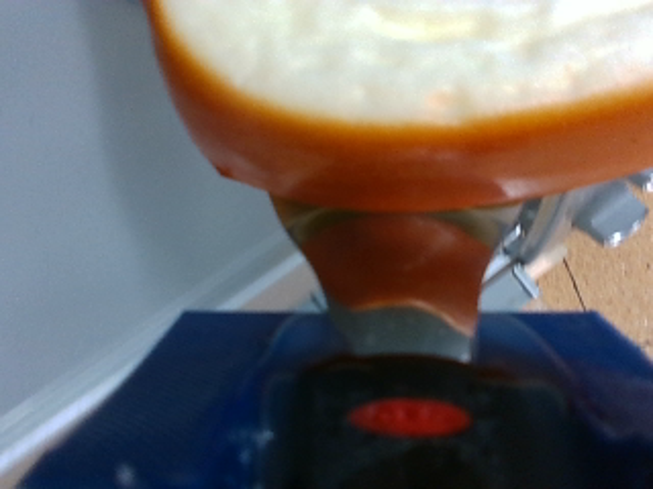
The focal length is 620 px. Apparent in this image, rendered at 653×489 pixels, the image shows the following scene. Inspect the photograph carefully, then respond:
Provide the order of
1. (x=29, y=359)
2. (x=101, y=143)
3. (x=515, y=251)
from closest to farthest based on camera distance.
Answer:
(x=29, y=359) < (x=101, y=143) < (x=515, y=251)

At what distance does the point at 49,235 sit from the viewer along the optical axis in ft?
0.646

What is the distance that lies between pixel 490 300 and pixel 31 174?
0.842 ft

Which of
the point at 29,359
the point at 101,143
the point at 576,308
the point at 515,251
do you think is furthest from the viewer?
the point at 576,308

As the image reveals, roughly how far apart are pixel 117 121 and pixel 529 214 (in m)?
0.201

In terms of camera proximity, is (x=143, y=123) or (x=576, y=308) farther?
(x=576, y=308)

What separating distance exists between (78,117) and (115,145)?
0.056 ft

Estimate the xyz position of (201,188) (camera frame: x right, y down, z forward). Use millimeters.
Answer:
(-44, -18, 201)

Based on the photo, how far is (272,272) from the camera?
0.194 metres

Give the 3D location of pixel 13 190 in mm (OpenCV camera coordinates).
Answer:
(-104, -17, 202)

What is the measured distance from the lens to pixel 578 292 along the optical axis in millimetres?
442

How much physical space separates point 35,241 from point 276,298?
77 mm

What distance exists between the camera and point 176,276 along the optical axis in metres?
0.192

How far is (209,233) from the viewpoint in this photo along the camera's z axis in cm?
19.6

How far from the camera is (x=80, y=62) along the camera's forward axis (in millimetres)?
216

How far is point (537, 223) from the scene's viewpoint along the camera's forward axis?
0.316 metres

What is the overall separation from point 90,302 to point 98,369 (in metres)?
0.021

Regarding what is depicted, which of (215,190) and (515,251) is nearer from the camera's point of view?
(215,190)

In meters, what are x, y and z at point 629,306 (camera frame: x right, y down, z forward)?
(0.204, 0.044, 0.438)

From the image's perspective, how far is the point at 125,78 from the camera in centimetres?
21.3

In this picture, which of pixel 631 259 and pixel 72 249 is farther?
pixel 631 259

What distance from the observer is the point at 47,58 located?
0.711 ft

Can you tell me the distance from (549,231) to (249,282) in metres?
0.193
